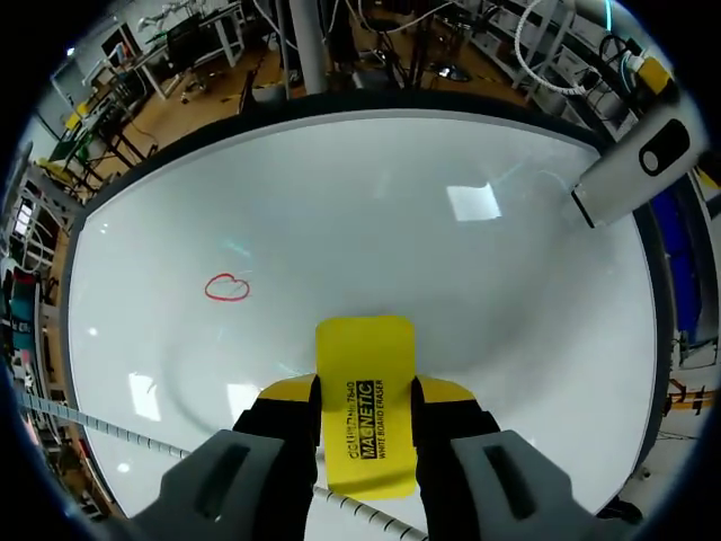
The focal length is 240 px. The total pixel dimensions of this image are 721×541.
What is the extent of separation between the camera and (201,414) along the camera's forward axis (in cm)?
12.1

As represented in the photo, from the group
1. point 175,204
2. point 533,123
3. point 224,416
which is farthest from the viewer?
point 533,123

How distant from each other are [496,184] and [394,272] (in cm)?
11.8

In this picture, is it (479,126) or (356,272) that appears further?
(479,126)

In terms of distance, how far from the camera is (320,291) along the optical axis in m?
0.14

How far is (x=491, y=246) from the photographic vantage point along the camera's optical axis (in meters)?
0.15

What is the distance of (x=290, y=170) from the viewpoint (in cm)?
16.8

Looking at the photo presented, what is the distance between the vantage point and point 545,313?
14.0 cm

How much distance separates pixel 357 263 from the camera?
0.489ft

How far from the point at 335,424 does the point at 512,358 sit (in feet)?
0.40

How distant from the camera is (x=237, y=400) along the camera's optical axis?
0.13 metres

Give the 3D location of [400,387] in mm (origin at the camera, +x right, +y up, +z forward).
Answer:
(15, -50, 98)

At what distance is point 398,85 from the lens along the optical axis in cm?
75.1

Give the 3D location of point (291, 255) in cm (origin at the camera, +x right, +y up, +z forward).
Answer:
(-4.9, 1.3, 15.0)

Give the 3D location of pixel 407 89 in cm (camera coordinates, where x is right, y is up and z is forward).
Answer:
(4.6, 20.8, 20.3)

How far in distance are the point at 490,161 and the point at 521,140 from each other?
70 millimetres

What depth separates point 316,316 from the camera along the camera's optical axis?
14.1 centimetres

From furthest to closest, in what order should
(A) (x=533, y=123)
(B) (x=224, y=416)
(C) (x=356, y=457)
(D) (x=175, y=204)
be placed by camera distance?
(A) (x=533, y=123), (D) (x=175, y=204), (B) (x=224, y=416), (C) (x=356, y=457)

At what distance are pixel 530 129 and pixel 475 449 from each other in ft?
1.01

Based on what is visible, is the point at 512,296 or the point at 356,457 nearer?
the point at 356,457

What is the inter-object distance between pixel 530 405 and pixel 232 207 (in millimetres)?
271

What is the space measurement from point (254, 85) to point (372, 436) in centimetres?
108.3

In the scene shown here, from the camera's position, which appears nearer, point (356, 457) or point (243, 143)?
point (356, 457)
